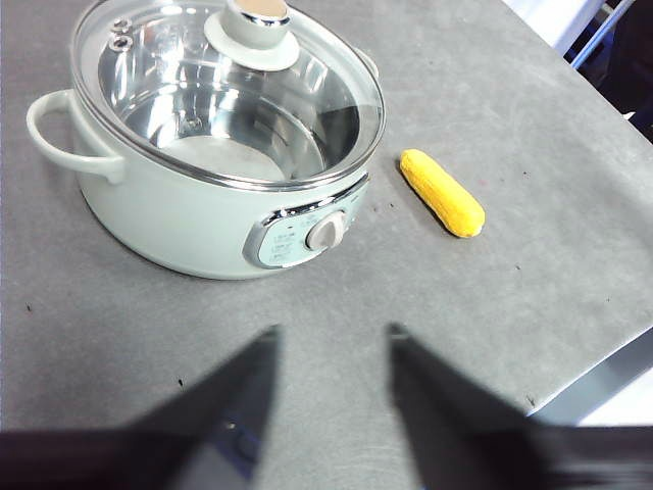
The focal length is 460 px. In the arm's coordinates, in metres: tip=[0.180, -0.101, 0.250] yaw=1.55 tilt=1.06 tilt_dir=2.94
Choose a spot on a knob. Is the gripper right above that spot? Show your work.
Knob: at (253, 18)
Where the gripper would land: below the picture
Offset right in the picture ~ -0.041 m
Offset up in the picture ~ 0.252 m
Picture right, in the arm's axes = (cos(yaw), sin(yaw)) = (cos(1.55), sin(1.55)) = (0.021, 1.000)
Picture up, in the arm's axes = (-sin(yaw), cos(yaw)) = (-1.000, 0.021)
Move = offset right * picture right + offset up * picture up = -0.041 * (0.021, 1.000) + 0.252 * (-1.000, 0.021) = (-0.253, -0.036) m
Target = tip + move = (0.180, -0.101) + (-0.253, -0.036) = (-0.073, -0.137) m
Length of the move = sqrt((-0.253)**2 + (-0.036)**2) = 0.256 m
Lined up (within 0.02 m)? 0.256 >= 0.02, so no
